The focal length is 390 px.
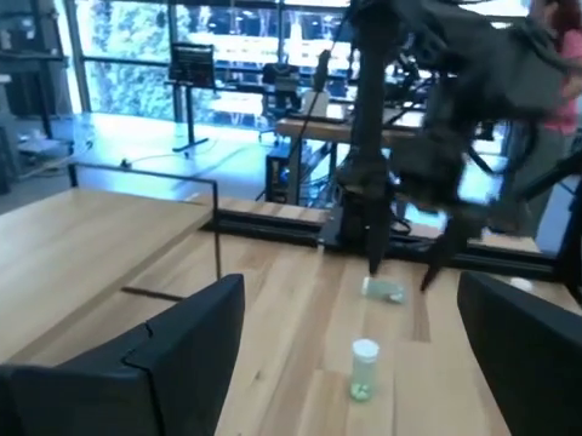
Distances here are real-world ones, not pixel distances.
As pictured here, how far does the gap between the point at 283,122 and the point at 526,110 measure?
6.030 ft

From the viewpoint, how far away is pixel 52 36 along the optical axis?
12.927 ft

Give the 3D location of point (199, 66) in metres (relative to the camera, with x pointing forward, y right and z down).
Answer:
(4.108, -0.935, -1.564)

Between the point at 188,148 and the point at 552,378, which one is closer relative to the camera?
the point at 552,378

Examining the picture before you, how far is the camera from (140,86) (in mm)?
4587

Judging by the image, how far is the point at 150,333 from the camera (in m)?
0.072

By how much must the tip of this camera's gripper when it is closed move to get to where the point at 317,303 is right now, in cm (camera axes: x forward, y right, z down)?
(45.5, 2.1, 10.3)

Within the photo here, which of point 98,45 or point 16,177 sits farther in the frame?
point 98,45

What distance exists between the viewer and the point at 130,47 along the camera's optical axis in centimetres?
445.1

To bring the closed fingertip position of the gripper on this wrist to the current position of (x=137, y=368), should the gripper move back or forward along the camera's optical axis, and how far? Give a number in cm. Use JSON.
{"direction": "back", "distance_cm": 4.9}

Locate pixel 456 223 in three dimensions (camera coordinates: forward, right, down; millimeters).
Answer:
(335, 145, 5)

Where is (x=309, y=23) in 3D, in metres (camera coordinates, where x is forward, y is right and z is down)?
(3.934, 0.193, -1.949)

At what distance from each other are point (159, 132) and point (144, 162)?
0.972 m

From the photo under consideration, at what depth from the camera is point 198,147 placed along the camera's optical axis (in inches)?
180.77

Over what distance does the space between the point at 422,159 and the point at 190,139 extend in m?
4.571

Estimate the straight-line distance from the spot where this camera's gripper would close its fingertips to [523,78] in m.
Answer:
0.274

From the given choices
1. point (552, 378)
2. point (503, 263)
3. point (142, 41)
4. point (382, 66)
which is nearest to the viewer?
point (552, 378)

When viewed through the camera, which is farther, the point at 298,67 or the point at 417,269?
the point at 298,67

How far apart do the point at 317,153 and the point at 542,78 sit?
8.958ft

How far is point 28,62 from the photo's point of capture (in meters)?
3.750

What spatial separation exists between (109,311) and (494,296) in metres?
0.536

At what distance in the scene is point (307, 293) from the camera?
583mm

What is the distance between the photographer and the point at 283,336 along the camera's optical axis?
494 millimetres

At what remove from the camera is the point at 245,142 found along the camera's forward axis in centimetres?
478.7

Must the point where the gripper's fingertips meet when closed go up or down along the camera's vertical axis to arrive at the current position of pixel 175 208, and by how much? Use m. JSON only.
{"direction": "up", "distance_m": 0.031}

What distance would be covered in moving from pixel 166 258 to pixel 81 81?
4.838 metres

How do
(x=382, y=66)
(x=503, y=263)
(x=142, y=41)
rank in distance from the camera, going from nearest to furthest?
(x=382, y=66)
(x=503, y=263)
(x=142, y=41)
